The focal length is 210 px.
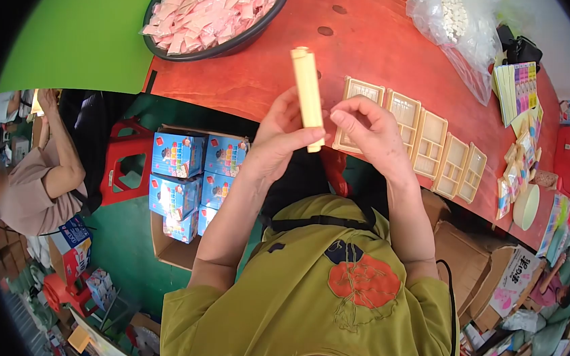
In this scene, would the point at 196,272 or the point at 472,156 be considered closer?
the point at 196,272

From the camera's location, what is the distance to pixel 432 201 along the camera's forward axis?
87.0 cm

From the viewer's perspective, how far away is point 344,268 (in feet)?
0.809

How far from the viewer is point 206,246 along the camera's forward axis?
12.99 inches

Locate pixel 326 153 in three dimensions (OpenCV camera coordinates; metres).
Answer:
(0.111, -0.067, 0.552)

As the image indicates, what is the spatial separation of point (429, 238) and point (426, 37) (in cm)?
41.5

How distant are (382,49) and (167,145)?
68.1 cm

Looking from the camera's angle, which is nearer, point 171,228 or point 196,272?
point 196,272

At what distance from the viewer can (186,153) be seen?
641mm

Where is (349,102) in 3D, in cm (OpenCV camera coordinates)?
(8.3, -10.0, 24.9)

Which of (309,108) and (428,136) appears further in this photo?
(428,136)

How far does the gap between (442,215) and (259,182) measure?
1.079 metres

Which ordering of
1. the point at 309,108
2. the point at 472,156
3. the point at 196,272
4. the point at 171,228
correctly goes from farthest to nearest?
the point at 171,228 → the point at 472,156 → the point at 196,272 → the point at 309,108

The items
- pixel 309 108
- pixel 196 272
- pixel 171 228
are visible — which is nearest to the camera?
pixel 309 108

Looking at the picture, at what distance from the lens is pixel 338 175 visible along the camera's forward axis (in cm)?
50.7

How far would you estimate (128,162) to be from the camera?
1068mm

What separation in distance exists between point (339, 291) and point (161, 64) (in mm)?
517

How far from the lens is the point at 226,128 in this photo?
1094 mm

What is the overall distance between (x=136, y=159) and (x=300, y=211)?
1.215m

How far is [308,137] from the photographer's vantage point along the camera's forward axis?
0.844 feet

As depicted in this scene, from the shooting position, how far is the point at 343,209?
0.404 metres

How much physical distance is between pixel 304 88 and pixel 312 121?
4.7 centimetres

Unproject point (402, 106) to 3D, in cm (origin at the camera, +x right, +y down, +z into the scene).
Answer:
(22.9, -14.4, 34.4)
